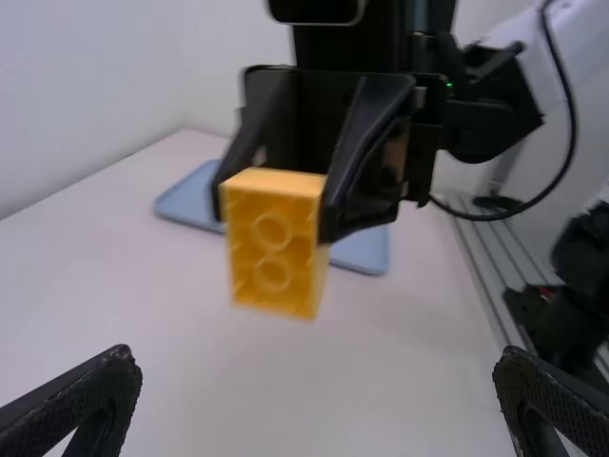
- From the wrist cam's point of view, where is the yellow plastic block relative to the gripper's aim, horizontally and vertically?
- 1.1 cm to the left / 1.3 cm up.
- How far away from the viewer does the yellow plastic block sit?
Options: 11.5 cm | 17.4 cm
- 11.5 cm
